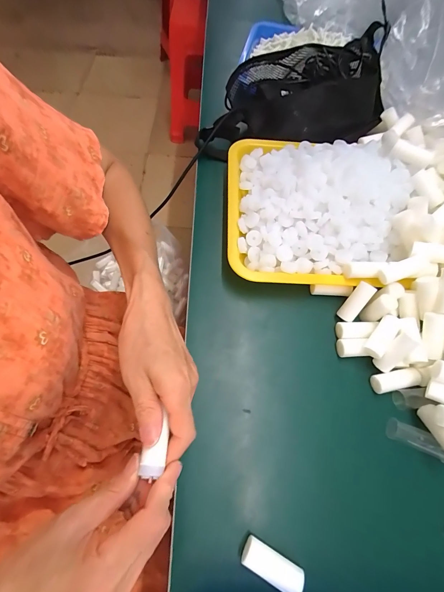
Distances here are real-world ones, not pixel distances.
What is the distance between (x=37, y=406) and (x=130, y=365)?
88mm

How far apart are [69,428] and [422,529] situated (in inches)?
15.21

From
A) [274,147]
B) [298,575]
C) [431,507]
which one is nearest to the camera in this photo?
[298,575]

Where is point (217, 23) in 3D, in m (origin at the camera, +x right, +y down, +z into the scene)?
(-0.014, -0.910, 0.921)

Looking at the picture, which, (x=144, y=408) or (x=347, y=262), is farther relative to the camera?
(x=347, y=262)

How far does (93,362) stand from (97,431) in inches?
3.93

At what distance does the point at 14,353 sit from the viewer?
20.4 cm

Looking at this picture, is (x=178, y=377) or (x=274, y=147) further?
(x=274, y=147)

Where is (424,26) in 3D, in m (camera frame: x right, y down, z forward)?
(0.321, -0.427, 0.436)

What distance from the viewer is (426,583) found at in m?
0.246

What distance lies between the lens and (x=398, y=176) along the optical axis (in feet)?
1.208

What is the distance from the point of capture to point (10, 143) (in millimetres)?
200

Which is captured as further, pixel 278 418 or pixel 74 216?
pixel 278 418

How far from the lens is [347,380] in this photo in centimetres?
32.2

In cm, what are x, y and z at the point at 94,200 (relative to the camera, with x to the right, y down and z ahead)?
(-13.2, -9.8, 28.4)

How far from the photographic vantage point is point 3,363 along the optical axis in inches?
7.80

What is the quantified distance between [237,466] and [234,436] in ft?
0.088

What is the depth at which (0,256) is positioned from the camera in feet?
0.649

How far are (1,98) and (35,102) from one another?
0.044m

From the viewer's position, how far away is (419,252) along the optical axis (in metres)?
0.324

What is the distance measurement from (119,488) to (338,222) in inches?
14.01

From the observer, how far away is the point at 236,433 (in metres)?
0.286

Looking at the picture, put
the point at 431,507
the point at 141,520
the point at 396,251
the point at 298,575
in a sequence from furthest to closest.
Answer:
the point at 396,251 > the point at 431,507 > the point at 298,575 > the point at 141,520
